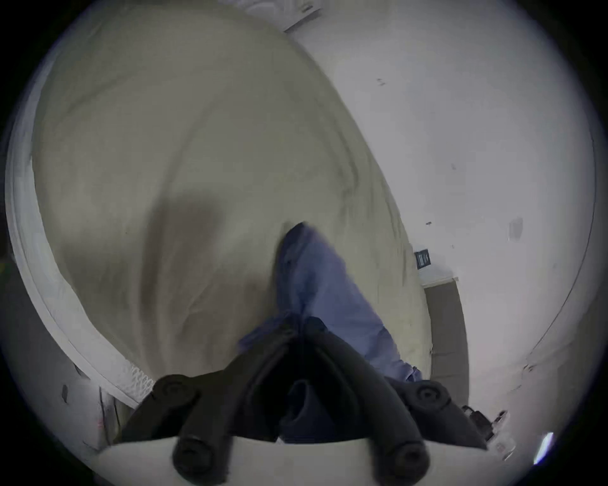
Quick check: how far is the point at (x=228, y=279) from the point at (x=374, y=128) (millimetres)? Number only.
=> 1132
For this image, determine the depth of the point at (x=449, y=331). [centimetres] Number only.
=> 86.7
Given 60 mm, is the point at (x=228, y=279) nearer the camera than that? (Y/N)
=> N
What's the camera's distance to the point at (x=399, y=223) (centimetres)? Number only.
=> 82.9
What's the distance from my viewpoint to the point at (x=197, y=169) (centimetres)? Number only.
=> 10.0
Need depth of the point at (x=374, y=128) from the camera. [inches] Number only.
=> 34.1
